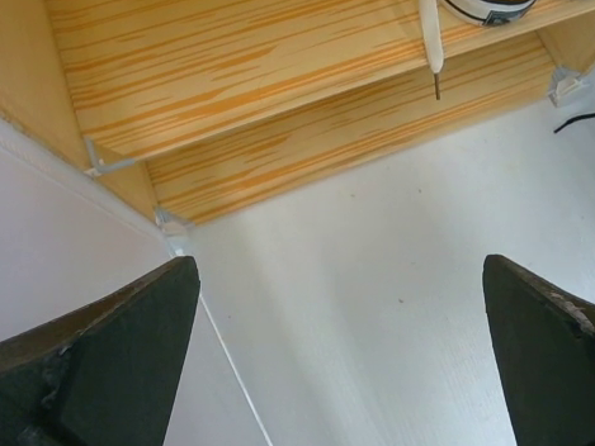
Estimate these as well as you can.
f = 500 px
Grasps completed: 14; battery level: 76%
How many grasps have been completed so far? So far, 14 grasps have been completed.
how far between pixel column 393, row 295 and the wood shelf at column 222, row 37 251 mm
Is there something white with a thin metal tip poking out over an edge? Yes, a slim white tool with a thin metal tip sticks out over the edge near the top.
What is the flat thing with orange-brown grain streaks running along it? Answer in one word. Shelf
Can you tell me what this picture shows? A gripper's two dark fingers point toward a pale surface, with a light wooden shelf across the top holding a slim white tool and part of a round object.
Say whether the wood shelf at column 222, row 37 is located less than 250 mm from the camera that shot this. No
